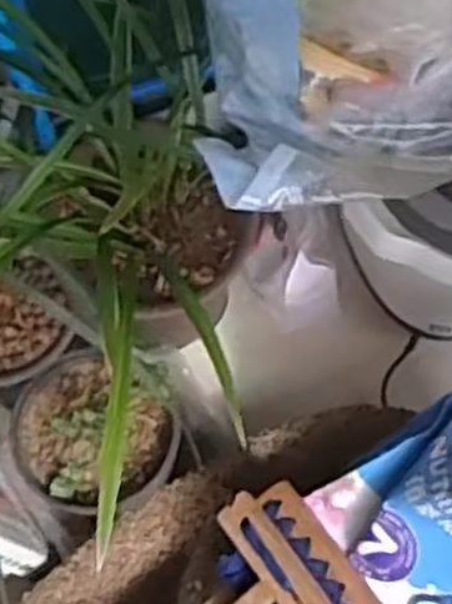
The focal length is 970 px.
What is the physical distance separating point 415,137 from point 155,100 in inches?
14.96

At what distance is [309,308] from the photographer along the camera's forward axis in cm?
108.5

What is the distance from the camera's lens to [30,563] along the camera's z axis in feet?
3.193

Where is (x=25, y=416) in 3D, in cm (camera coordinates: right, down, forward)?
(-19.5, 11.2, 94.5)

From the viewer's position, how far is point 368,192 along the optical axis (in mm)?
522

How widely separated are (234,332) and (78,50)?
1.499ft

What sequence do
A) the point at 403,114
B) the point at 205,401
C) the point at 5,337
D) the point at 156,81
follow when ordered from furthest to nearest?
the point at 205,401 > the point at 5,337 > the point at 156,81 > the point at 403,114

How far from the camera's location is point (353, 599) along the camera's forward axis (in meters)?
0.846

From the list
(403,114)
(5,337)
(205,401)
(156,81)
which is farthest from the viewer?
(205,401)

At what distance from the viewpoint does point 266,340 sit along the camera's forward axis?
113.1 cm

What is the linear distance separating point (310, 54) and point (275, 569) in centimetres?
46.1

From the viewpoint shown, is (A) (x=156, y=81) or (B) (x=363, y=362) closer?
(A) (x=156, y=81)

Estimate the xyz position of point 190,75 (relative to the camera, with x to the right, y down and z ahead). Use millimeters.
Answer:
(-29, -186, 822)

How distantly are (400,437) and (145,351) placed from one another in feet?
1.135

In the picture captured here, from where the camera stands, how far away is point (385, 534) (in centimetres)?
84.5

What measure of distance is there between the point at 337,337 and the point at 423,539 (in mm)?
342

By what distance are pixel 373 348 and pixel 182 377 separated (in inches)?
9.02

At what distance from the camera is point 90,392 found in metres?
0.963

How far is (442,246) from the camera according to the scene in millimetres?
869

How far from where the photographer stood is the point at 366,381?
44.09 inches

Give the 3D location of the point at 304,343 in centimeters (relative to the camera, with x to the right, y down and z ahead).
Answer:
(9.1, 4.9, 112.8)

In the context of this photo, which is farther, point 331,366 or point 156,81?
point 331,366
